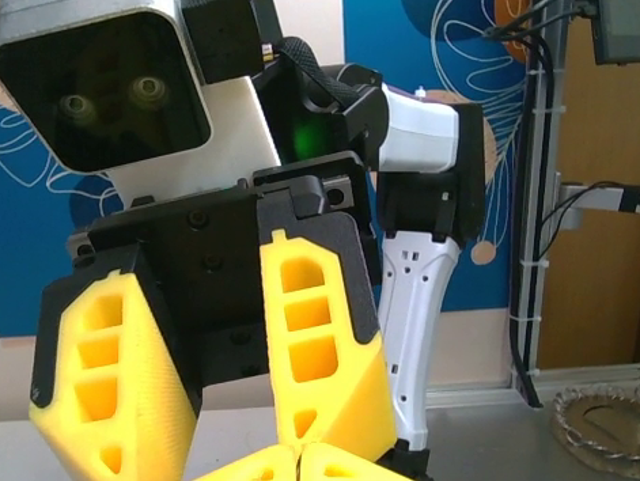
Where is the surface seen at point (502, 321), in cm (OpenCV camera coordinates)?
(27.0, 12.1, 80.4)

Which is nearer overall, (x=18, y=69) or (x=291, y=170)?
(x=18, y=69)

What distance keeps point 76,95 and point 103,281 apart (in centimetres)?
4.8

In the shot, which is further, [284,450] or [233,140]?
[233,140]

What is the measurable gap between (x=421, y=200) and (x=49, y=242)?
53.9 cm

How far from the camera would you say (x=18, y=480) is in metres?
0.648

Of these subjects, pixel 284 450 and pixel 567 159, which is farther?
pixel 567 159

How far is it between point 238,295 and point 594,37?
48.8cm

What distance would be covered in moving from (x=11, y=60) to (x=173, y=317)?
0.086 meters

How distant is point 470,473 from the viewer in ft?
2.098

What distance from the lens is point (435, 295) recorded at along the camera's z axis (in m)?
0.487

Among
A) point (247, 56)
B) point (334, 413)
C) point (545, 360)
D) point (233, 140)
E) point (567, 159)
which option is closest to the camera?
point (334, 413)

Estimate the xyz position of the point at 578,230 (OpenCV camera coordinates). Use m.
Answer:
(0.465, -0.017, 0.991)

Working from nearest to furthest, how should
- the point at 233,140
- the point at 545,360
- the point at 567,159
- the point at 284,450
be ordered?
the point at 284,450 < the point at 233,140 < the point at 567,159 < the point at 545,360

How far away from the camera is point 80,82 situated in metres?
0.118

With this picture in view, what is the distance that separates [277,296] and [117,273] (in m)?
0.048

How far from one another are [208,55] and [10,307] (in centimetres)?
78.1

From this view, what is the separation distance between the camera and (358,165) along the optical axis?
16.8 cm

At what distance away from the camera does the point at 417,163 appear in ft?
1.395

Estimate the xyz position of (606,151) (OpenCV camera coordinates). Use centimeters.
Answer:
(49.2, -15.2, 95.3)

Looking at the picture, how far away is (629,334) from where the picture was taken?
106.0 cm

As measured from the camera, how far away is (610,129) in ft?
3.092

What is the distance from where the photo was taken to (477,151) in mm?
482
